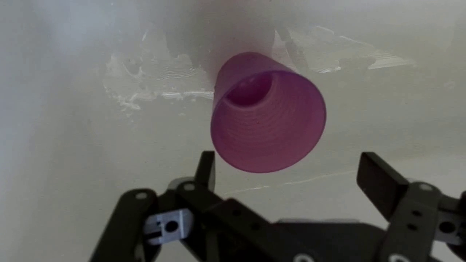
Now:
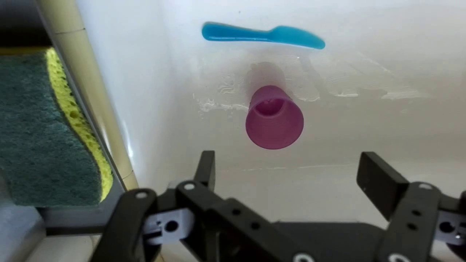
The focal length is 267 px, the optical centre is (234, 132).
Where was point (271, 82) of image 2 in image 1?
[247, 47]
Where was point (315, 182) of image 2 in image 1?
[323, 201]
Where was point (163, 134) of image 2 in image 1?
[35, 171]
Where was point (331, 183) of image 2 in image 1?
[347, 199]
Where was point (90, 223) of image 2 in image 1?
out of view
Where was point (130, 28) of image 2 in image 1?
out of view
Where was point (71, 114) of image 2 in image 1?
out of view
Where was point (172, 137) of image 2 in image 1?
[66, 169]
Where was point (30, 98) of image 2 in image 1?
out of view
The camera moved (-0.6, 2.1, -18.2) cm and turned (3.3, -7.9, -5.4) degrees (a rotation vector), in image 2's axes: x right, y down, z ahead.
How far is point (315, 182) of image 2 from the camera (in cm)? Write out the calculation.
In image 1: (323, 201)
Lens distortion: small
Corrected for the turn = (323, 201) rotated by (-3.3, 7.9, 5.4) degrees = (360, 233)
Parallax in y = 233 − 182 = 51 px
Pixels from centre = 233 − 132 = 101 px
Depth = (focal length × move down − pixels from centre × move ahead) ÷ parallax = (267 × 2.1 − 101 × (-18.2)) ÷ 51 = (560.7 − (-1838.2)) ÷ 51 = 2398.9 ÷ 51 = 47.0 cm
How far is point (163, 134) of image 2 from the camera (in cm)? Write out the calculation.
In image 1: (35, 171)
Lens distortion: small
Corrected for the turn = (35, 171) rotated by (-3.3, 7.9, 5.4) degrees = (83, 167)
Parallax in x = 83 − 163 = -80 px
Pixels from centre = 83 − 234 = -151 px
Depth = (focal length × move right − pixels from centre × move ahead) ÷ parallax = (267 × (-0.6) − (-151) × (-18.2)) ÷ (-80) = (-160.2 − 2748.2) ÷ (-80) = -2908.4 ÷ (-80) = 36.4 cm
